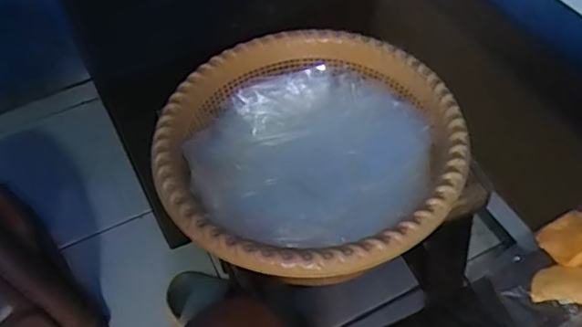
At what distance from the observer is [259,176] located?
52.4 cm

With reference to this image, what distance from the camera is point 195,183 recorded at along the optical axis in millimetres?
490

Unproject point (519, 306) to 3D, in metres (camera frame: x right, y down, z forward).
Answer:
(0.203, 0.127, 0.485)

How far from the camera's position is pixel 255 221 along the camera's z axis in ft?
1.621

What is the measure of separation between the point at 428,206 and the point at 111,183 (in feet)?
3.637

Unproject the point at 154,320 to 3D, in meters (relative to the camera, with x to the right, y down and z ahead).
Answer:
(-0.241, 0.276, 0.967)

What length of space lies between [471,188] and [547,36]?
0.824 m

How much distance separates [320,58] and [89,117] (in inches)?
35.81

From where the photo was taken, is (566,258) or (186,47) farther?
(186,47)

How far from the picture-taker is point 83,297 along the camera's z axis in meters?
0.931

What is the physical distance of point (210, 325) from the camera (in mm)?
425

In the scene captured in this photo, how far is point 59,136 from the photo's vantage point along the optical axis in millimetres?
1286

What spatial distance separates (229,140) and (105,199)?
3.118 feet

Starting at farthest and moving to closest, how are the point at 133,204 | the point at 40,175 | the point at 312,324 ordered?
the point at 133,204 → the point at 40,175 → the point at 312,324

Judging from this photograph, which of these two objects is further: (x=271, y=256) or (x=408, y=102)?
(x=408, y=102)

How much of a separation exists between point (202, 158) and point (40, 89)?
0.843 metres

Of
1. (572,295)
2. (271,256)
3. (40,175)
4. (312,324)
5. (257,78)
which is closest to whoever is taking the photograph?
(271,256)

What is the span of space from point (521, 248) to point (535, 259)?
0.056ft

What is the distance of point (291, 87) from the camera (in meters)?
0.555

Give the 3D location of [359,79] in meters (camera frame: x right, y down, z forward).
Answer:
(0.070, -0.086, 0.555)

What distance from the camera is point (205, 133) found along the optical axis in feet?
1.740

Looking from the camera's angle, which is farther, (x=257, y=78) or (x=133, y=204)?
(x=133, y=204)

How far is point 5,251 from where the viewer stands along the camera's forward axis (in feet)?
2.535
